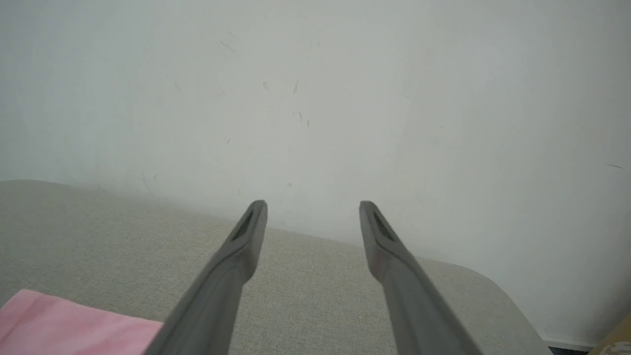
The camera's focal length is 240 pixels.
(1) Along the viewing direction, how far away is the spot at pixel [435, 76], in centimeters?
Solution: approximately 44.8 cm
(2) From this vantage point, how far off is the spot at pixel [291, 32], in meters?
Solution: approximately 0.456 m
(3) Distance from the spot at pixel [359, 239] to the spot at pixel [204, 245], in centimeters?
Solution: approximately 36.9 cm
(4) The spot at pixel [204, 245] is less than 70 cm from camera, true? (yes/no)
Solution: yes
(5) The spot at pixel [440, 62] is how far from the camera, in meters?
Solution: approximately 0.439 m
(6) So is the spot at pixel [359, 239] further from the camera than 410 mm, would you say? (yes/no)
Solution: yes
